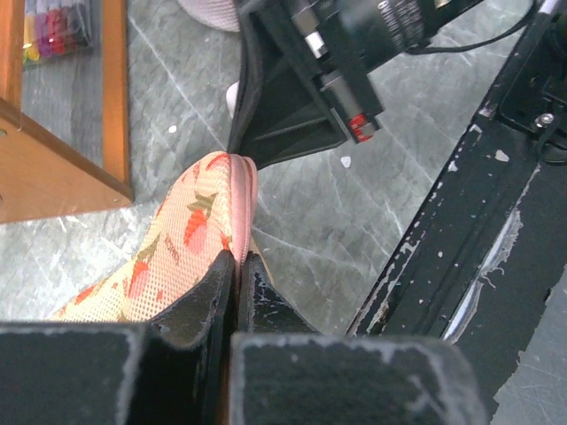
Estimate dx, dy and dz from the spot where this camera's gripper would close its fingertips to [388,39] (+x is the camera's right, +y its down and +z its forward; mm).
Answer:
(63, -96, 26)

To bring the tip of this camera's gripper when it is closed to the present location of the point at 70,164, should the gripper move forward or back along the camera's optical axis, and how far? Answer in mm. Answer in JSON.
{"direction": "forward", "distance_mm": 79}

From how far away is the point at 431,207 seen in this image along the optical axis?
0.324 meters

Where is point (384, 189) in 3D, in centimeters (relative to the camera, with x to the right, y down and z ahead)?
(8.5, -2.0, 33.0)

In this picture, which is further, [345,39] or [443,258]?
[443,258]

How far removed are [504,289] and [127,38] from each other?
406 mm

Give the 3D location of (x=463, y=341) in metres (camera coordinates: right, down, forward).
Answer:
(0.136, 0.098, 0.296)

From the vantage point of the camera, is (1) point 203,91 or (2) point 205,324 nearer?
(2) point 205,324

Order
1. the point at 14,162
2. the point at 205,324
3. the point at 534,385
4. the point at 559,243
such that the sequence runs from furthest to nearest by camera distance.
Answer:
the point at 559,243
the point at 534,385
the point at 14,162
the point at 205,324

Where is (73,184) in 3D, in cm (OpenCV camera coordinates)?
(-14.8, -2.0, 26.0)

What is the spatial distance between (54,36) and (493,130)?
0.402m

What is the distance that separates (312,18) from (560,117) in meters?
0.286

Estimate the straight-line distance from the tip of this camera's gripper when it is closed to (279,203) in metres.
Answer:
0.182

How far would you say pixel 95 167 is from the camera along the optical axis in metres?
0.254

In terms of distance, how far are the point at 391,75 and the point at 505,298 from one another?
0.690 ft

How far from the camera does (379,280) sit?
31.2 cm

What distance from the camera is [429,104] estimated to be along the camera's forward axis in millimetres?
347

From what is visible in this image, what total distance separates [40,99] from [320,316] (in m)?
0.330

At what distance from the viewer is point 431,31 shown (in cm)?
18.0

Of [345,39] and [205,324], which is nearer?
[205,324]

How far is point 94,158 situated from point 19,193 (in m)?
0.087

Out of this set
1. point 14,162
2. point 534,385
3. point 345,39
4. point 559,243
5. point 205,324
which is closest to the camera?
point 205,324

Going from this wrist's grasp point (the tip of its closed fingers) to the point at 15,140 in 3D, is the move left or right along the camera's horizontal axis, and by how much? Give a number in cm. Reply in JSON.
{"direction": "left", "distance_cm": 12.5}

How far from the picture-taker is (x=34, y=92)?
1.162 ft

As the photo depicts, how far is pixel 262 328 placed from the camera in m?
0.077

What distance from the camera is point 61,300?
0.312 meters

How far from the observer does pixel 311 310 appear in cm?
30.7
